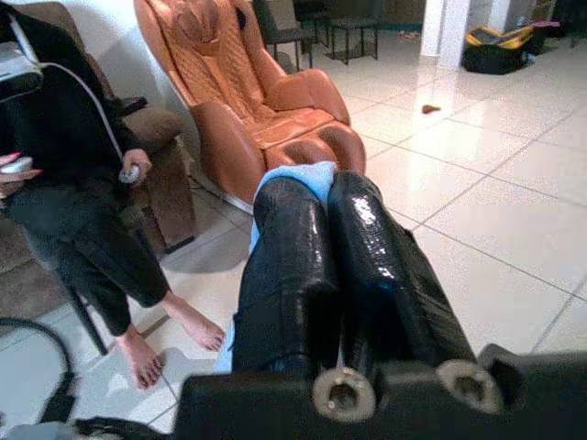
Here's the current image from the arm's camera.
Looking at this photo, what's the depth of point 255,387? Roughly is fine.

7 centimetres.

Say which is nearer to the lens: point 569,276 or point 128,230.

Point 128,230.

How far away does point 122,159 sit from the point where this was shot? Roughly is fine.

104 centimetres.

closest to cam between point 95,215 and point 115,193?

Point 95,215.

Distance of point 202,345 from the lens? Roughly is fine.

113 centimetres.

